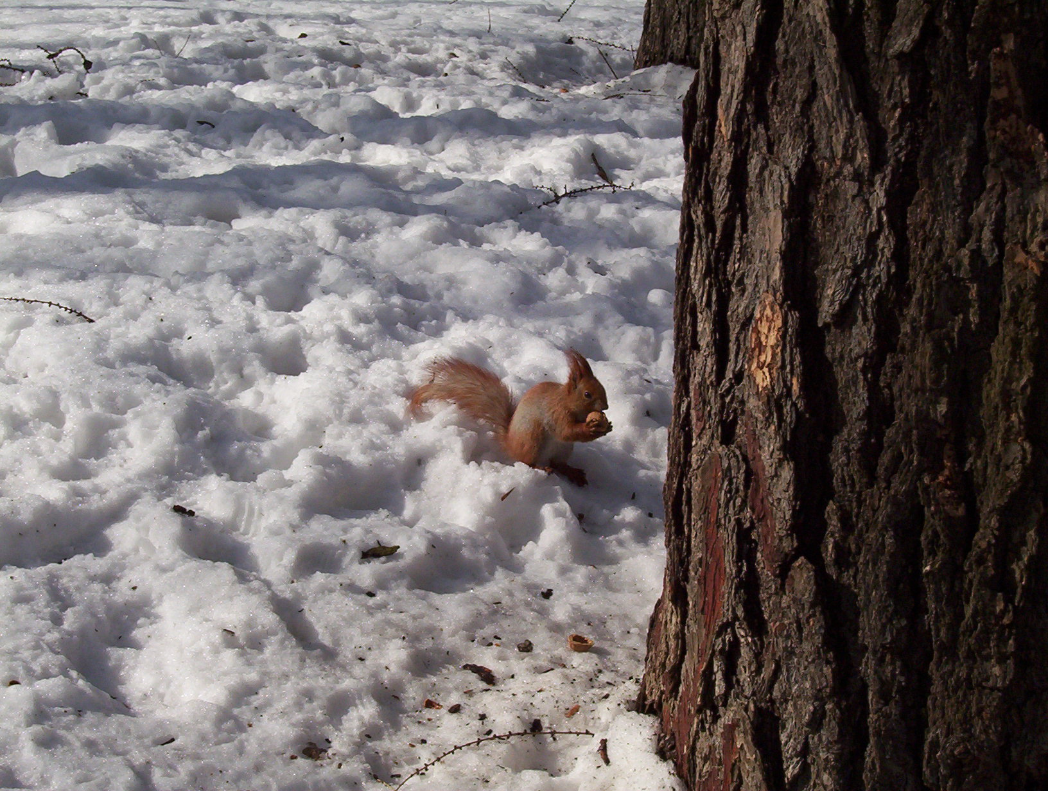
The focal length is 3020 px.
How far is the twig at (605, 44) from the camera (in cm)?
715.0
